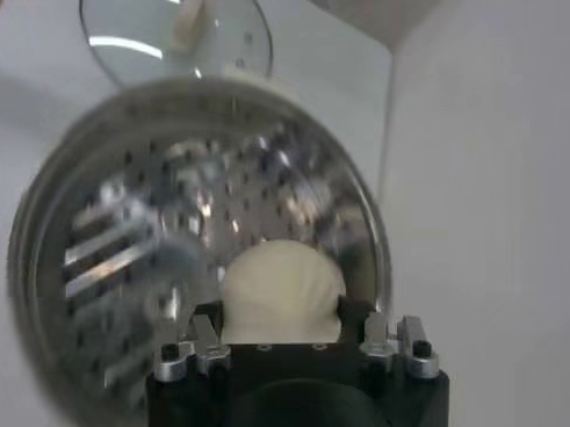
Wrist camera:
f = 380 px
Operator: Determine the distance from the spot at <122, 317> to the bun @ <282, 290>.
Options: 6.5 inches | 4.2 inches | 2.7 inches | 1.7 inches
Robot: 6.5 inches
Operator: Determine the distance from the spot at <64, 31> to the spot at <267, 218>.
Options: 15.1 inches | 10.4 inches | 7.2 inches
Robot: 15.1 inches
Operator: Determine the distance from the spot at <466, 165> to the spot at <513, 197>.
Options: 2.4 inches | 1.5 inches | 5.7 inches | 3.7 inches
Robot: 3.7 inches
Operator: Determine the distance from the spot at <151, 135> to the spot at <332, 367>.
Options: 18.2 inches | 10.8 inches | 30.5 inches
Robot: 10.8 inches
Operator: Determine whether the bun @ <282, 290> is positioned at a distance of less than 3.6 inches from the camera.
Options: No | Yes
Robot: No
